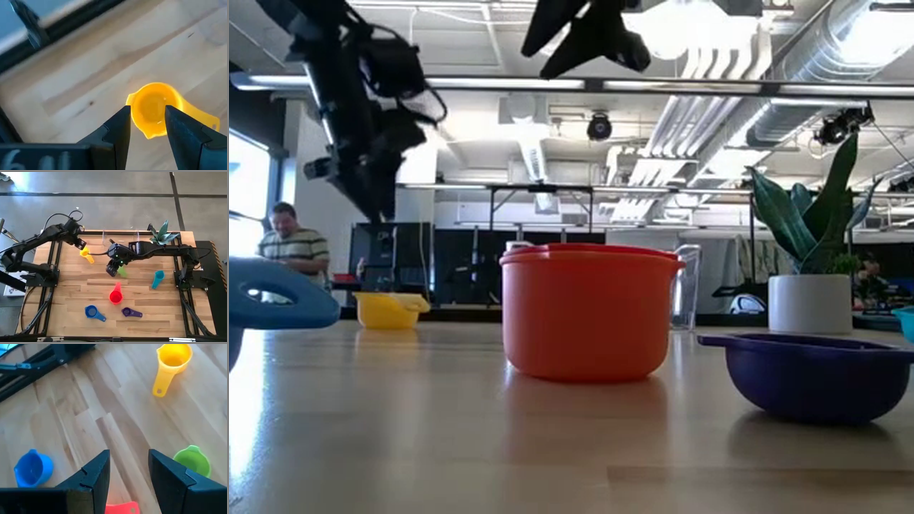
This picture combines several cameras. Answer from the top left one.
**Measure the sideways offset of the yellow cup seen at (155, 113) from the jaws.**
Right: 2.0 cm

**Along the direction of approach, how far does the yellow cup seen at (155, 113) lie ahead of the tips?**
About 11.6 cm

